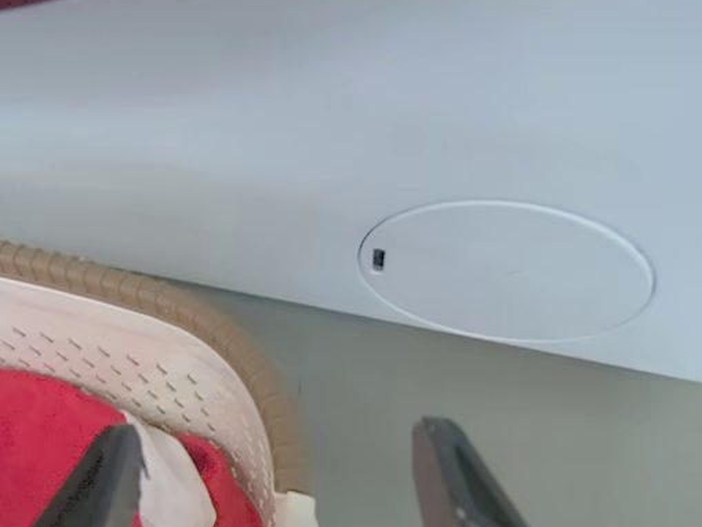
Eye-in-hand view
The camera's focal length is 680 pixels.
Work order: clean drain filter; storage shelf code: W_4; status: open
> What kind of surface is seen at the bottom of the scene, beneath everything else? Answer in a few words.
A plain grey floor
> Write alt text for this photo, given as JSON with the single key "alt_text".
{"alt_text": "A basket holding red and white fabric beside a white panel with an oval cover, seen between two open gripper jaws."}
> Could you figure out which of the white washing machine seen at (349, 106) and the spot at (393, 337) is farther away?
the spot at (393, 337)
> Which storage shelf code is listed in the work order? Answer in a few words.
W_4
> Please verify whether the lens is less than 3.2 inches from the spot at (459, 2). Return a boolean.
false
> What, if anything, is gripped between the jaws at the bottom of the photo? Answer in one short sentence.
The jaws are open with nothing visibly gripped between them.
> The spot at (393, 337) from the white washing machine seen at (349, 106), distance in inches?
approx. 8.3 inches
